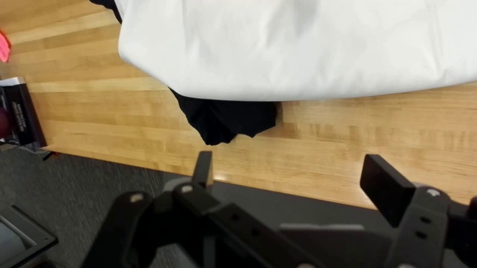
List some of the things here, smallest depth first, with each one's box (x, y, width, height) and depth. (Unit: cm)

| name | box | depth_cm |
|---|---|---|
| white cloth | [116, 0, 361, 100] | 35.8 |
| black cloth | [90, 0, 187, 145] | 43.4 |
| black box | [0, 77, 47, 71] | 73.9 |
| gray metal frame | [0, 207, 57, 61] | 332.3 |

